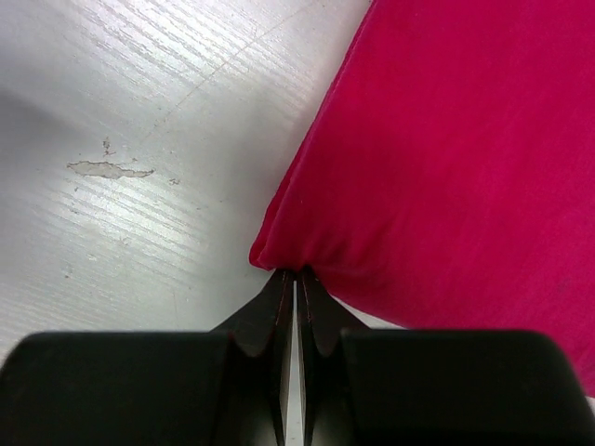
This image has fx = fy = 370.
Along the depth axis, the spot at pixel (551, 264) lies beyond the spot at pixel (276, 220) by 2.2 cm.
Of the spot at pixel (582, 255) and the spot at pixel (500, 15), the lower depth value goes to the spot at pixel (500, 15).
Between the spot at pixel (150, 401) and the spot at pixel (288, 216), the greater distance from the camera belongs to the spot at pixel (288, 216).
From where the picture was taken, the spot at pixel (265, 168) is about 14.2 cm away.
